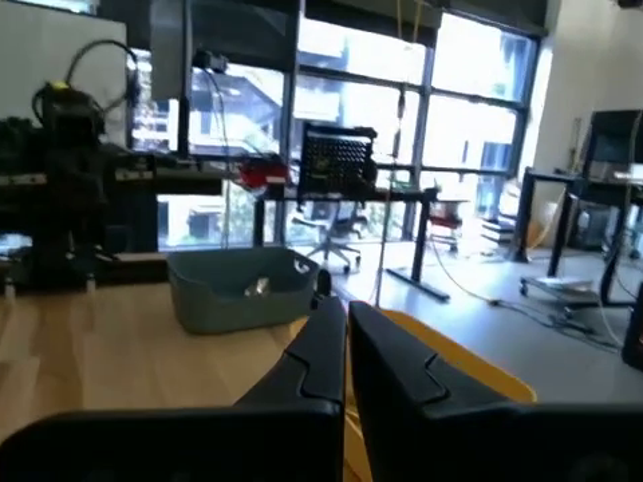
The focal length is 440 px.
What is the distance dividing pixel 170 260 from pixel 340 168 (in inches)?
77.91

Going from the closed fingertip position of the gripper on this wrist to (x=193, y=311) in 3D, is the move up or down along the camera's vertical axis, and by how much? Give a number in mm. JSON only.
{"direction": "down", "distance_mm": 72}

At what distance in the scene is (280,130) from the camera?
152.06 inches

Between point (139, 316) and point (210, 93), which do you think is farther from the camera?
point (210, 93)

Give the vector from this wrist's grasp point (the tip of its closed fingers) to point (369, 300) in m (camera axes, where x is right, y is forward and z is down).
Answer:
(0.329, 2.996, 0.407)

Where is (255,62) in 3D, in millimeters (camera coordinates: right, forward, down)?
(-563, 3661, -1513)

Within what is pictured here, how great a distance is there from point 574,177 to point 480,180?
203.1 cm

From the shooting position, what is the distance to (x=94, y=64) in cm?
267.9

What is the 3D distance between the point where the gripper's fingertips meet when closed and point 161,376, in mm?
417

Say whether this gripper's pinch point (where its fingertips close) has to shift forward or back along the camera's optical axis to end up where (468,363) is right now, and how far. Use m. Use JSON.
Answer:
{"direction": "forward", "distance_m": 0.300}

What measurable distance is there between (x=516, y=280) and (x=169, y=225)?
2.98 metres

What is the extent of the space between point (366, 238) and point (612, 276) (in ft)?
6.27

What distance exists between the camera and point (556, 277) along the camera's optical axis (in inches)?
142.82

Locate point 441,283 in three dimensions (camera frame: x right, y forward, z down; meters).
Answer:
(0.985, 3.589, 0.348)

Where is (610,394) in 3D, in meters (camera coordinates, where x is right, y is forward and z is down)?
(1.432, 2.155, 0.762)

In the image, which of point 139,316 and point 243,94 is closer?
point 139,316

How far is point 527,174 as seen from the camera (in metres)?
3.87

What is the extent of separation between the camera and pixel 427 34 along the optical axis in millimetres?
4284

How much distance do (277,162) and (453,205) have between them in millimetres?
2621

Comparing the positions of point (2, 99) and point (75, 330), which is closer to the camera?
point (75, 330)

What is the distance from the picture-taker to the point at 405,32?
4183mm

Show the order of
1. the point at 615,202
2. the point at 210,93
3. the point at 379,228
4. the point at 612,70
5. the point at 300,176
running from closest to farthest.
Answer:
the point at 300,176, the point at 615,202, the point at 210,93, the point at 379,228, the point at 612,70

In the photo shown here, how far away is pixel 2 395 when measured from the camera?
0.41 metres

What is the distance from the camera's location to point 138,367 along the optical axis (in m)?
0.48

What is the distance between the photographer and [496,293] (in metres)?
3.42

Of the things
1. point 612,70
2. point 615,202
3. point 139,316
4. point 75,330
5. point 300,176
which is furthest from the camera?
point 612,70

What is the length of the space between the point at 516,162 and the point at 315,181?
346.3 cm
